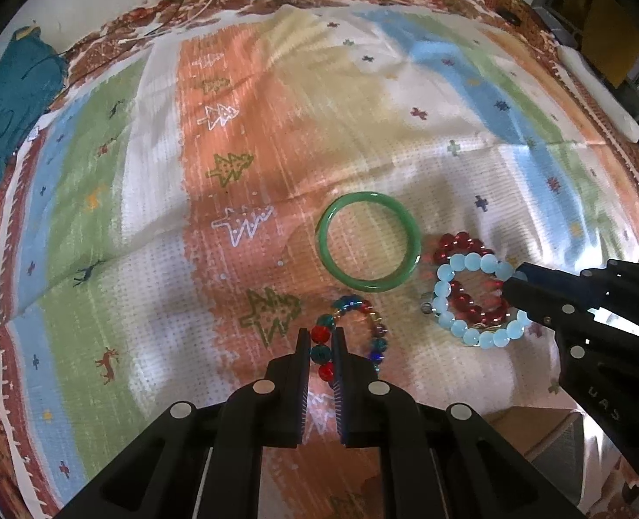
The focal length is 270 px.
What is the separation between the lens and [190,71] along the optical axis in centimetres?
25.0

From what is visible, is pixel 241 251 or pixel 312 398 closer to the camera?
pixel 312 398

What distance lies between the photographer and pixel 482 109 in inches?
9.49

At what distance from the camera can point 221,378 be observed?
0.145 m

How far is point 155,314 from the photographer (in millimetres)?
154

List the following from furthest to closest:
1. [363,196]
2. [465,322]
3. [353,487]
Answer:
[363,196] > [465,322] > [353,487]

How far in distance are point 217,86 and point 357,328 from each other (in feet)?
0.938

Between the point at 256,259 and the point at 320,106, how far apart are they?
0.161 metres

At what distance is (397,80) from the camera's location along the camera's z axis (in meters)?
0.245

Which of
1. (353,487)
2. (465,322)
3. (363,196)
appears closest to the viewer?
(353,487)

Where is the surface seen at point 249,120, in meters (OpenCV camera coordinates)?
(-0.066, -0.131, 0.221)

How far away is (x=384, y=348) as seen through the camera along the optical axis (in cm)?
16.1

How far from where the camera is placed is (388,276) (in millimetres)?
179

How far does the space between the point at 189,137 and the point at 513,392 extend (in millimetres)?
358

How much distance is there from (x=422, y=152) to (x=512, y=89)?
30.2 cm

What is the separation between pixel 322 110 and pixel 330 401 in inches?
9.43

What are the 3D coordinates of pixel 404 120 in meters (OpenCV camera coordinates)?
(0.081, -0.133, 0.221)

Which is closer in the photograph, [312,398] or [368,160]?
[312,398]

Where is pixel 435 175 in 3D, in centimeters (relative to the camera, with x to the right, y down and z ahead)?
(9.7, -7.1, 20.2)

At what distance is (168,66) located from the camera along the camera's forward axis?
25.8 centimetres

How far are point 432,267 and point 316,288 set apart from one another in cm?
8.5

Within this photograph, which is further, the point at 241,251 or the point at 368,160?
the point at 368,160

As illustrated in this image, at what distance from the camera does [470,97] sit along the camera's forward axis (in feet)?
0.814
